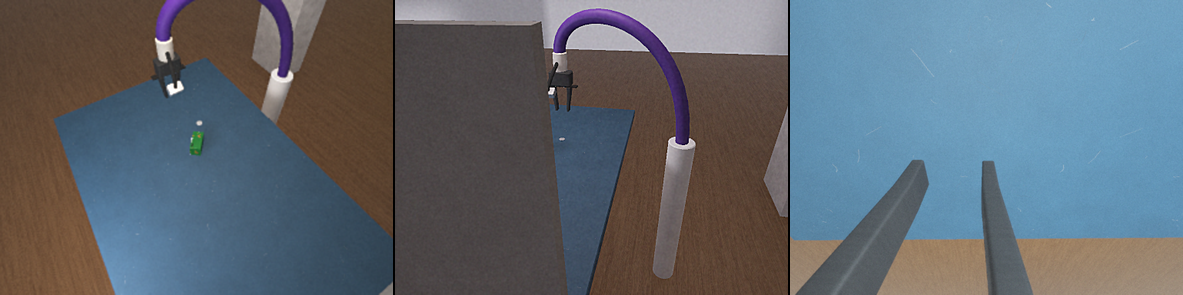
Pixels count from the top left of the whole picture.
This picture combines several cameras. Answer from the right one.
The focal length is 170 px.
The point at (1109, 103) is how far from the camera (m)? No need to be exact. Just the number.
0.15
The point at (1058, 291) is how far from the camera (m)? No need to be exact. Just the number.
2.08
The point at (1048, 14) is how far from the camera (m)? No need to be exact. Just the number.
0.11
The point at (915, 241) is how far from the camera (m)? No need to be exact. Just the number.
1.43
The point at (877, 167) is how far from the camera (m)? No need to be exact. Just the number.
0.18
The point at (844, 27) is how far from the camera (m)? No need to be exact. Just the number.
0.12
